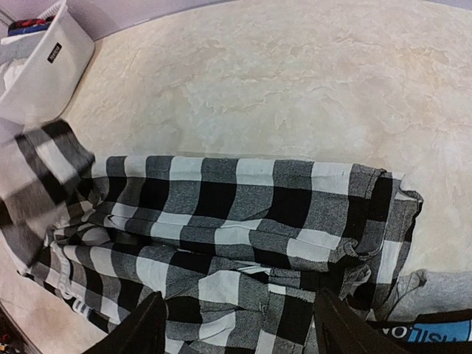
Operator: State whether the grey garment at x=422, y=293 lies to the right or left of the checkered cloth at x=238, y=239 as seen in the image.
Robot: right
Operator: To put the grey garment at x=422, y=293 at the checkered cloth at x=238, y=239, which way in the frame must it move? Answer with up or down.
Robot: up
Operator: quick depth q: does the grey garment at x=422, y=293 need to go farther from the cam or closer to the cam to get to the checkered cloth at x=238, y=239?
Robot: farther
